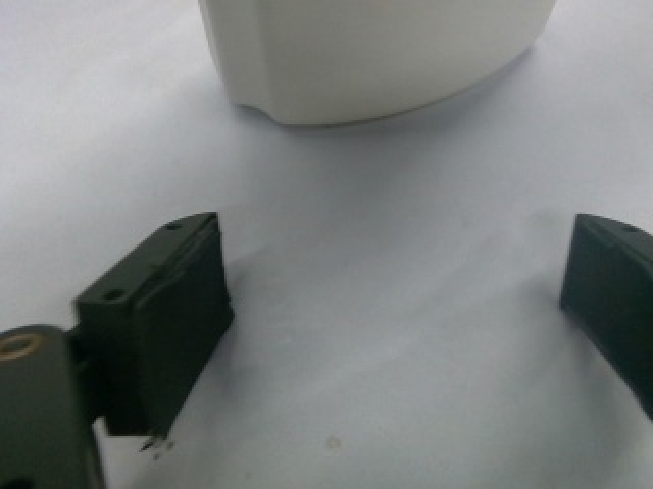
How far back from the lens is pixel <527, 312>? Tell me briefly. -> Looking through the camera, pixel <527, 312> is about 10.2cm away.
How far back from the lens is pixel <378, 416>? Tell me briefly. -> Looking through the camera, pixel <378, 416> is about 9.5cm away.
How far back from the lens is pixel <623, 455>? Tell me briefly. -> Looking through the camera, pixel <623, 455> is about 8.8cm away.
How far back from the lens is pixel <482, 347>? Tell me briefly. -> Looking through the camera, pixel <482, 347> is about 10.0cm away.
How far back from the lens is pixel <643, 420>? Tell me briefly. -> Looking through the camera, pixel <643, 420> is about 9.0cm away.
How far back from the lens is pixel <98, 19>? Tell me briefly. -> Looking through the camera, pixel <98, 19> is about 15.0cm away.
